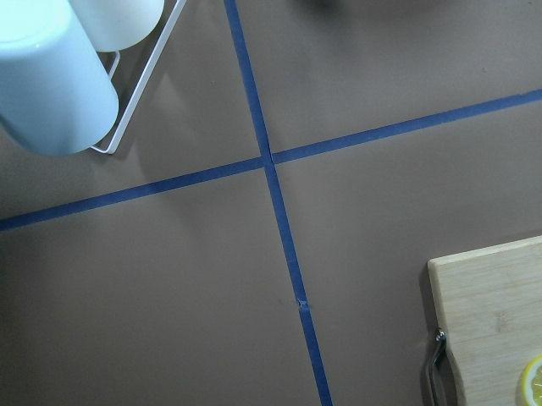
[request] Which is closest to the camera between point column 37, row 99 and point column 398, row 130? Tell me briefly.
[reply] The nearer one is point column 37, row 99.
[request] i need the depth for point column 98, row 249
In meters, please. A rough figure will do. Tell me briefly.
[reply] I'd estimate 0.36 m.
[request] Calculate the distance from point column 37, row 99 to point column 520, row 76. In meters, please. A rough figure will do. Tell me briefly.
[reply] Close to 0.38 m.
